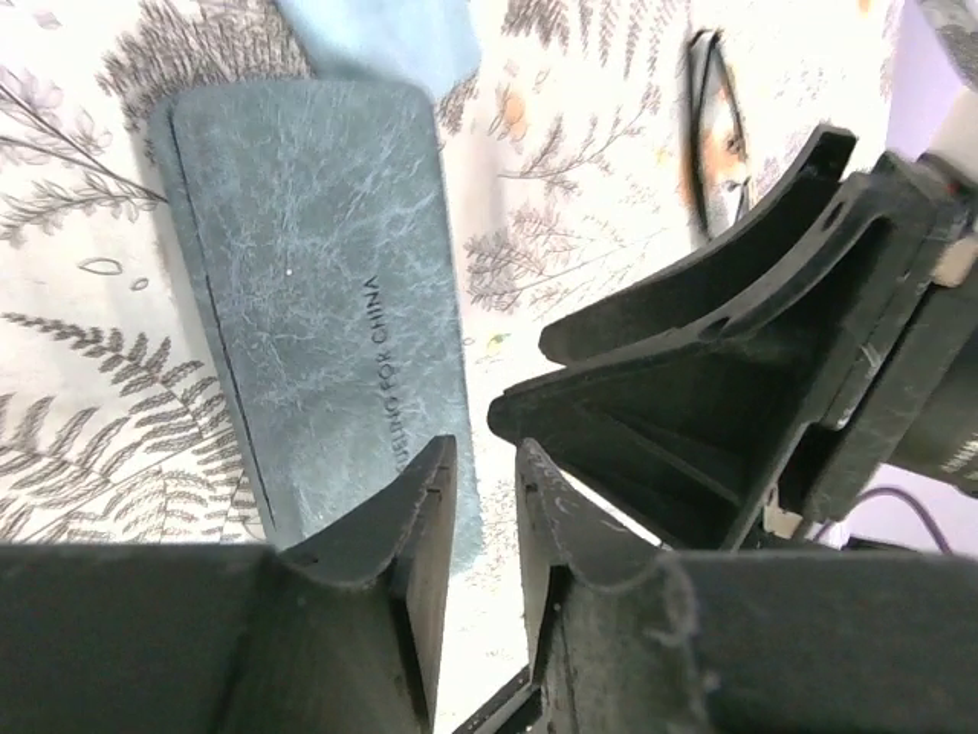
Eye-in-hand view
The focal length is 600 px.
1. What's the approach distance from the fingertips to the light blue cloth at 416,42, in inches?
about 5.0 in
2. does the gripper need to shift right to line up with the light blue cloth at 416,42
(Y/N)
N
